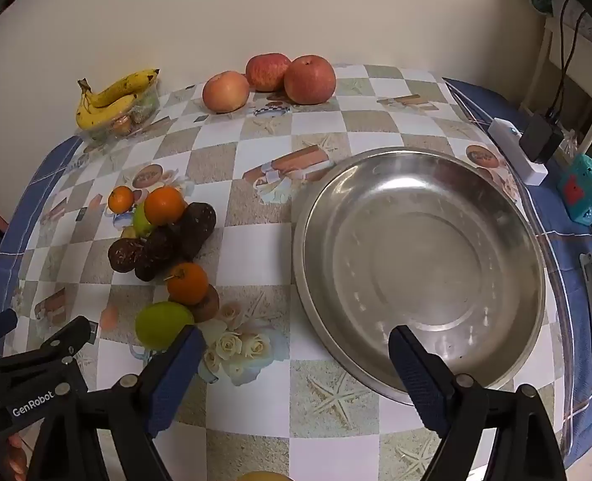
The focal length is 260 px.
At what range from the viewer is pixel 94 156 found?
1.245ft

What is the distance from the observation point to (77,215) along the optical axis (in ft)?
0.975

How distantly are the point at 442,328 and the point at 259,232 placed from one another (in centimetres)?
18.8

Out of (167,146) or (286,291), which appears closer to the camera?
(286,291)

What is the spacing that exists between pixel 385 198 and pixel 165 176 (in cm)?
27.3

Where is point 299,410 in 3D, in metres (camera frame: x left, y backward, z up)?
(-0.003, -0.160, -0.125)

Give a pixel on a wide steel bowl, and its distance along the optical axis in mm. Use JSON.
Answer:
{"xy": [421, 260], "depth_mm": 212}

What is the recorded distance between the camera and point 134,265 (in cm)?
21.4

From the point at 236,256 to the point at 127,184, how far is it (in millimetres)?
227

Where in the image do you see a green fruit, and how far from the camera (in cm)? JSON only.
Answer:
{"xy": [162, 325], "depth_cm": 17.2}

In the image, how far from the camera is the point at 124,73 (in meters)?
0.387

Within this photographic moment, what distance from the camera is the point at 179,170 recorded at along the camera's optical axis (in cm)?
30.2

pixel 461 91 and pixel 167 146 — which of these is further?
pixel 461 91

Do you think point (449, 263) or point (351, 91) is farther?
point (351, 91)

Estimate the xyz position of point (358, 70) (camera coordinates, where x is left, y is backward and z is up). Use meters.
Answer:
(-0.116, -0.394, 0.321)

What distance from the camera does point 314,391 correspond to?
0.167 m

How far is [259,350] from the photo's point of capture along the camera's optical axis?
187 millimetres

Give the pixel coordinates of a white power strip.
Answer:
[516,151]

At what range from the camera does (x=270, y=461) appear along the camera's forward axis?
13.8cm

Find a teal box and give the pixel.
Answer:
(585,189)

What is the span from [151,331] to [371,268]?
7.50 inches
